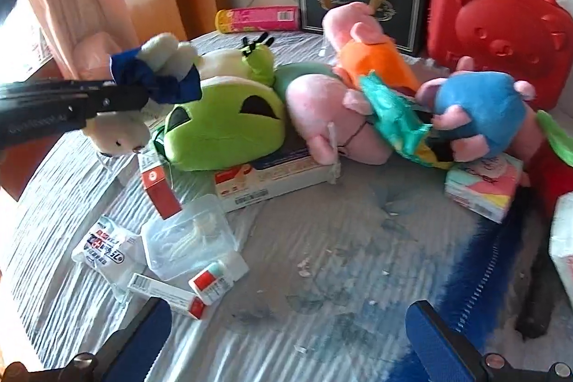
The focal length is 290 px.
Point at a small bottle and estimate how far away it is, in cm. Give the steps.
Pixel: (213, 281)
Opposite edges: (196, 295), (243, 259)
Size in pixels = √((243 − 196)² + (295 − 259)²) = 59 px
Actual size ≈ 5.2 cm
Distance = focal length × actual size / size in pixels = 290 × 5.2 / 59 = 25.6 cm
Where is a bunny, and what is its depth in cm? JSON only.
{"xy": [121, 134], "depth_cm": 18.0}
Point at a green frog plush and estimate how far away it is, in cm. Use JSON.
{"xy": [227, 124], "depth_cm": 26.7}
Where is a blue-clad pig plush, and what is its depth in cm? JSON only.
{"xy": [480, 110], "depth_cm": 20.0}
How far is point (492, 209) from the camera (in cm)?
23.9
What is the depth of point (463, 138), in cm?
22.4
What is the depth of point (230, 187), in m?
0.290
